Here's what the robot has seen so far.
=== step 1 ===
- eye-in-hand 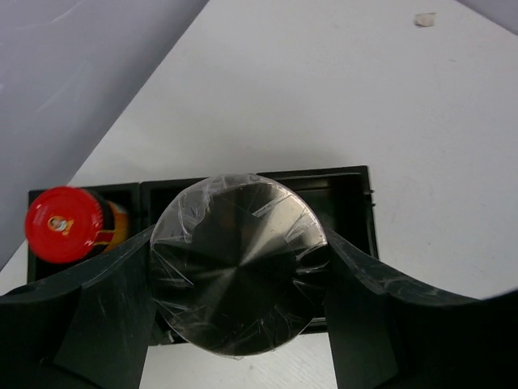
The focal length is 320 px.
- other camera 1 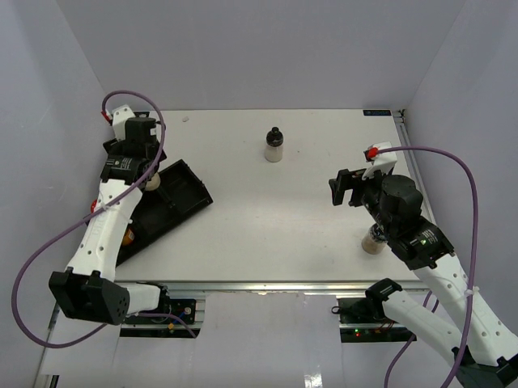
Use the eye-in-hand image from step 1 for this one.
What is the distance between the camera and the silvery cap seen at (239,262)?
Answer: around 11.2 cm
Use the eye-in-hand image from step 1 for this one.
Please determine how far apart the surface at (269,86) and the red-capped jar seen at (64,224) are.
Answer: around 30.1 cm
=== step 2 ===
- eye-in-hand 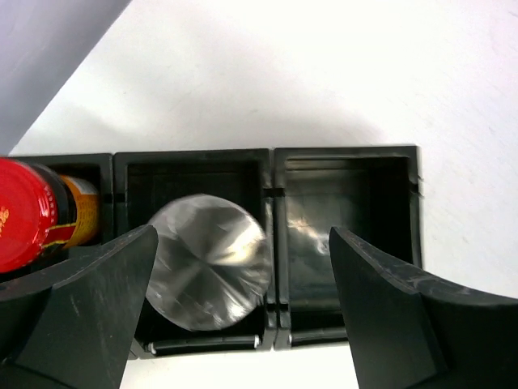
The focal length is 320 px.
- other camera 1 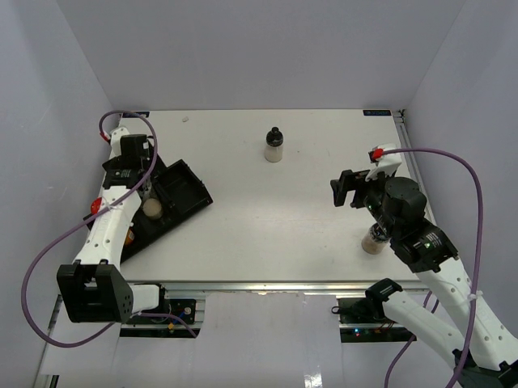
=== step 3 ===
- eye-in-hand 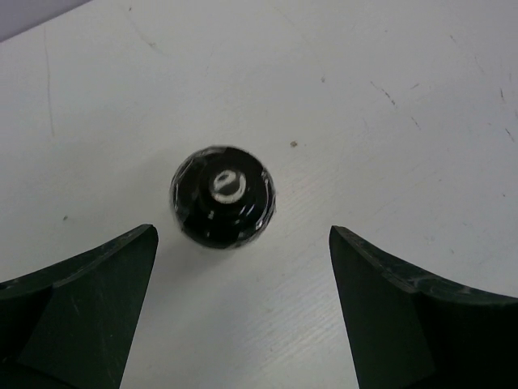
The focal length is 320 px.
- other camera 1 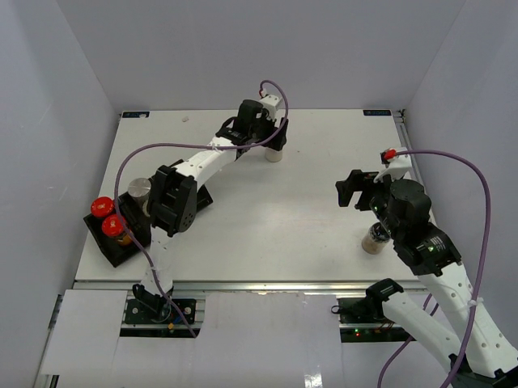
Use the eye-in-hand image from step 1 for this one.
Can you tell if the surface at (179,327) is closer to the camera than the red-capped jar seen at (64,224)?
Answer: yes
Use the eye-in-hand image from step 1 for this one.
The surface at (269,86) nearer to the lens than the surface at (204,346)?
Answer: no
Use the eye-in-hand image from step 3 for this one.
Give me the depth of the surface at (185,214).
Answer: around 16.5 cm
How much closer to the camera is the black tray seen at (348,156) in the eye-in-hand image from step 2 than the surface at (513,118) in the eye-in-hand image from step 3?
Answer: 8.0 cm
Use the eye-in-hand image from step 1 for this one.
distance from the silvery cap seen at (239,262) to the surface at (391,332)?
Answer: around 5.6 cm
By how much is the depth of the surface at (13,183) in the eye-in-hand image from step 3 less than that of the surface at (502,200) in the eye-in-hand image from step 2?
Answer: 7.8 cm
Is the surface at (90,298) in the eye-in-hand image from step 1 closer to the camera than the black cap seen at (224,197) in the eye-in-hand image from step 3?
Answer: yes
